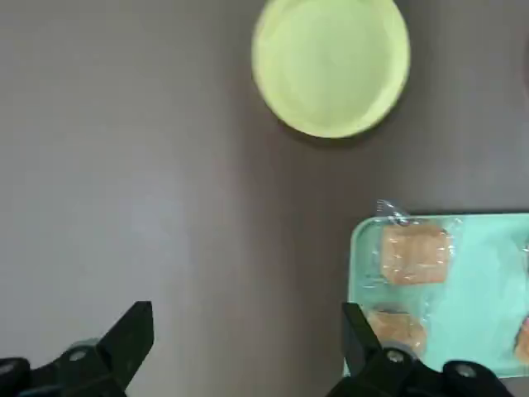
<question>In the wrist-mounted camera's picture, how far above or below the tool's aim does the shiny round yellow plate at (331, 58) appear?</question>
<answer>195 millimetres up.</answer>
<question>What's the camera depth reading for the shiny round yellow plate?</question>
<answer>~386 millimetres.</answer>
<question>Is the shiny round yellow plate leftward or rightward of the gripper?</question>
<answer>Right.</answer>
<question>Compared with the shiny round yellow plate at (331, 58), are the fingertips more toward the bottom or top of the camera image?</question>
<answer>Bottom.</answer>
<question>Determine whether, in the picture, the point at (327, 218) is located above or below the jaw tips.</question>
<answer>Above.</answer>
